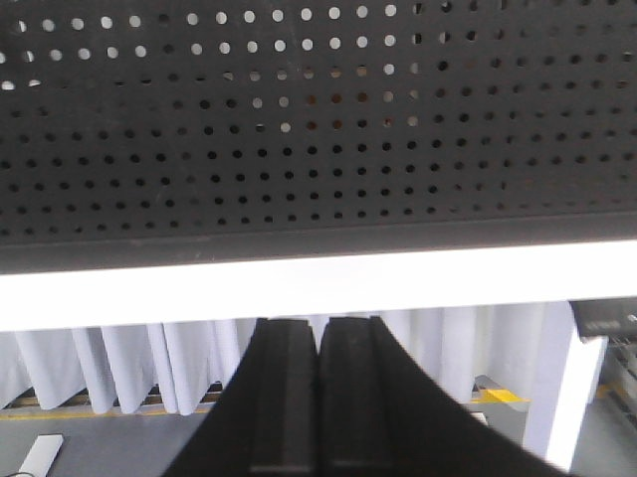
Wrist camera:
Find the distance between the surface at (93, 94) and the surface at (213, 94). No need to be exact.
around 71 millimetres

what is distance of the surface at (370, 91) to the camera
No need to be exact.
around 306 millimetres

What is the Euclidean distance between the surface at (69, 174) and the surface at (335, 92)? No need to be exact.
around 178 millimetres

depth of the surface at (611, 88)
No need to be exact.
around 311 millimetres

